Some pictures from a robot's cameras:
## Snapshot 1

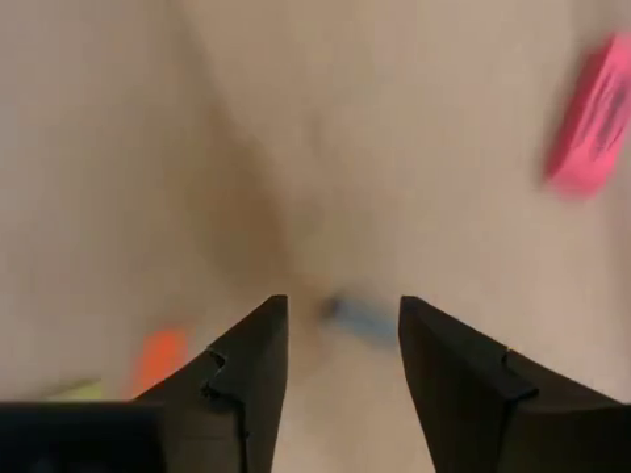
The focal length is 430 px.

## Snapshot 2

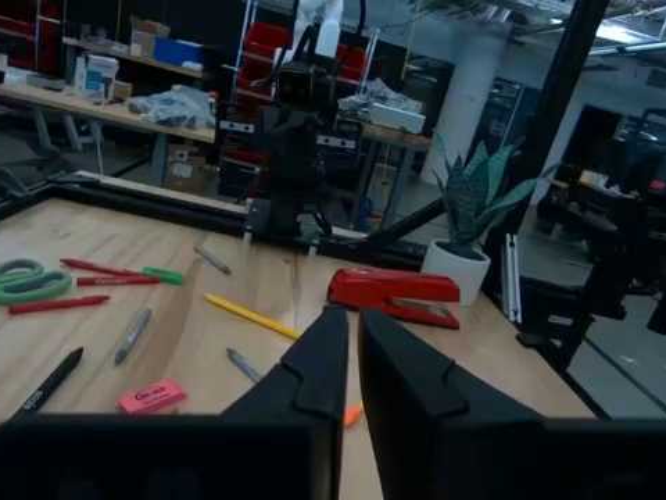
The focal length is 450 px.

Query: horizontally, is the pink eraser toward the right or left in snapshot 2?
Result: left
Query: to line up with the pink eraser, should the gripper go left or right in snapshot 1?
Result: right
